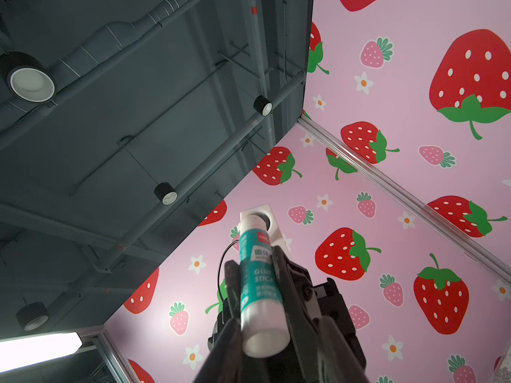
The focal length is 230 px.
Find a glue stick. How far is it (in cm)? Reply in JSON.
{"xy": [265, 330], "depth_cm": 9.2}
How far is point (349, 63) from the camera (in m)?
0.647
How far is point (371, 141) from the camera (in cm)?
78.5
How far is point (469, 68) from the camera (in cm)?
45.3
